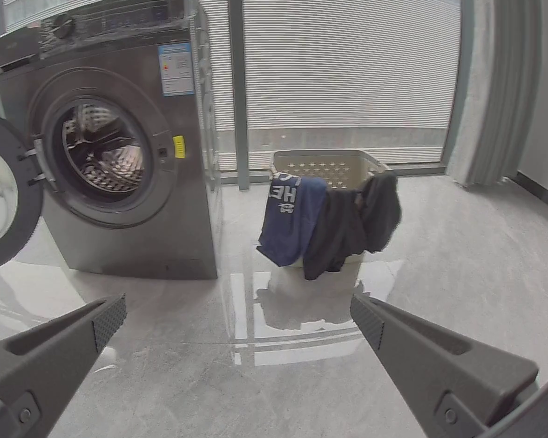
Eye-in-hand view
Is pixel x=445, y=225 set back farther from the camera than pixel x=298, y=348? Yes or no?
Yes
how far away is pixel x=236, y=110 from the camera in this shot
I need it in mm.
1073 mm
what is distance between pixel x=236, y=110 and pixel x=298, y=348
I need it in mm.
997 mm
Camera distance of pixel x=140, y=17? I need it in mm.
331 mm
Measure how far pixel x=26, y=46 and pixel x=445, y=225 are from each other. I need it in mm.
1697 mm
Which of pixel x=390, y=112 and pixel x=26, y=46 is at the front, depth-wise?
Pixel x=26, y=46
How far is pixel x=51, y=242 from me, looking through this camera? I need it in mm.
849 mm
Can you estimate how far pixel x=51, y=242 is from pixel x=140, y=17? I need it in mm.
1069 mm
